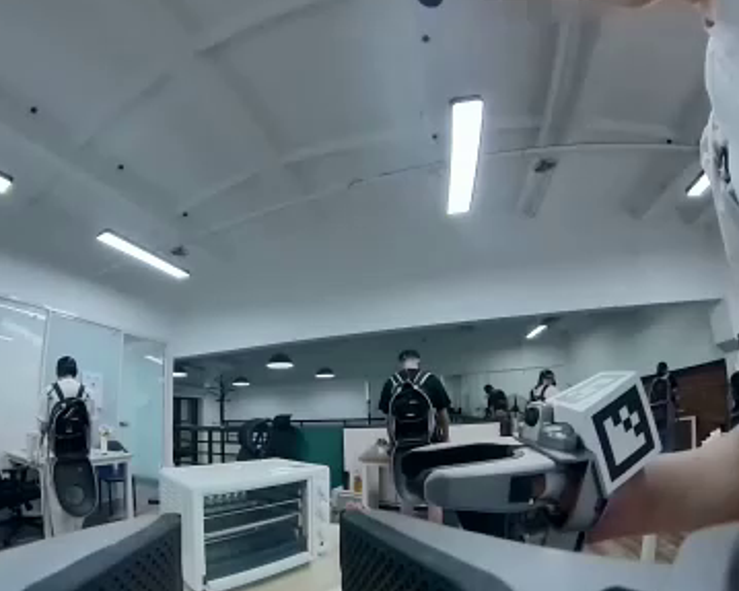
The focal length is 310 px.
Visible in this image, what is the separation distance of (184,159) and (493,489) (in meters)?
3.84

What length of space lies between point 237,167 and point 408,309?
2595 millimetres

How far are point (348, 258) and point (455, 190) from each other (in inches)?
70.20

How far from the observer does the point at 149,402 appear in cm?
377.7

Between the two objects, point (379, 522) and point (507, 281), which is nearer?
point (379, 522)

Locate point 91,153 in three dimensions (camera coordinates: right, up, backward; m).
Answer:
(-2.766, 1.749, -2.426)

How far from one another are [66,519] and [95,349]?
2.53 metres

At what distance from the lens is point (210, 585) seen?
1.373 ft

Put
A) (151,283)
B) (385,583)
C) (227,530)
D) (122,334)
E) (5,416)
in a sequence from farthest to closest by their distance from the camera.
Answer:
1. (151,283)
2. (122,334)
3. (5,416)
4. (227,530)
5. (385,583)

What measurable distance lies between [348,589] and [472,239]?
4199mm

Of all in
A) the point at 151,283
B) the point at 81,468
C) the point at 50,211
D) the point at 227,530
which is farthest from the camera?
the point at 151,283

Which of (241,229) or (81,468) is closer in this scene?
(81,468)

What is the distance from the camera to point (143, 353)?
12.814 ft

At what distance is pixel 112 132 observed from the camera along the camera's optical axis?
2.36 meters

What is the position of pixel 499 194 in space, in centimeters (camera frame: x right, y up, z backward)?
(159.6, 123.9, -393.6)

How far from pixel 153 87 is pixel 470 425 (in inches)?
175.73

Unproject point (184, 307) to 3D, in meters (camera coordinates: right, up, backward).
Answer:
(-3.039, -0.102, -4.566)

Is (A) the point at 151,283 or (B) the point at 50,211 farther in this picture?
(A) the point at 151,283

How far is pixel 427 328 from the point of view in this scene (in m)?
3.88

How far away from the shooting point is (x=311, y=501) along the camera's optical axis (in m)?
0.72

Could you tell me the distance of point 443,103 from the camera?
2927 millimetres

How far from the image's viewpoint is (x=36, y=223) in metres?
2.51

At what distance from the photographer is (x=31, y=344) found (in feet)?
6.97
